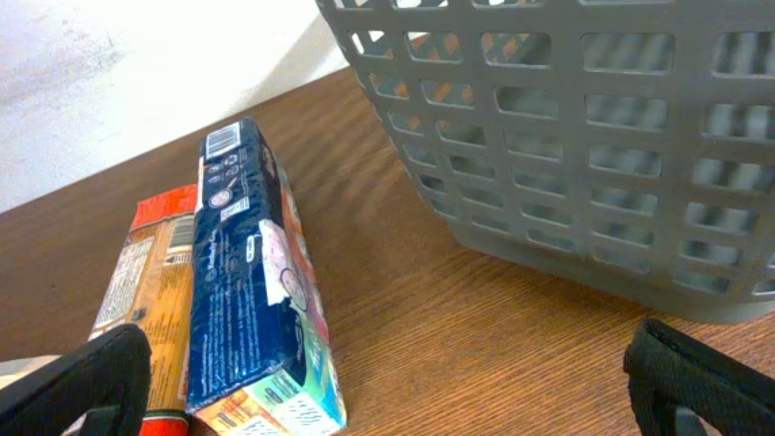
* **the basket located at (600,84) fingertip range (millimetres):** 105
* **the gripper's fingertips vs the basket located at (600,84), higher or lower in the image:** lower
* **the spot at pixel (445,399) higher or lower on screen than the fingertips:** lower
